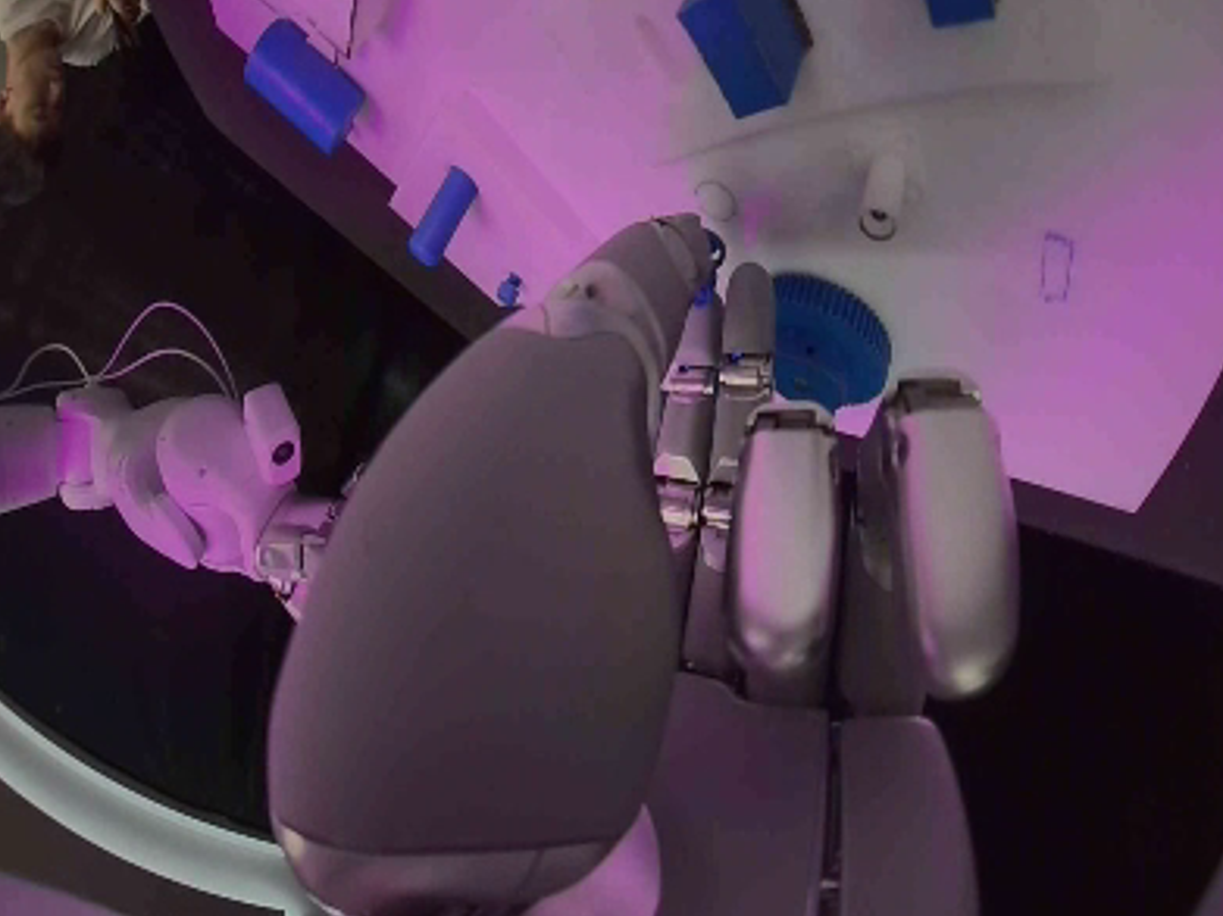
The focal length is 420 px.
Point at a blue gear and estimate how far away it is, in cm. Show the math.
Pixel: (833, 342)
Endpoints: (831, 284), (835, 412)
Span in pixels = sqrt((835 - 831)^2 + (412 - 284)^2) = 128 px
Physical span ≈ 4.0 cm
Depth = focal length * physical span / span in pixels = 420 * 4.0 / 128 = 13.1 cm
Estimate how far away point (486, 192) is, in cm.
17.9
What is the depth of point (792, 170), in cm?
10.0
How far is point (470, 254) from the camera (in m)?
0.249
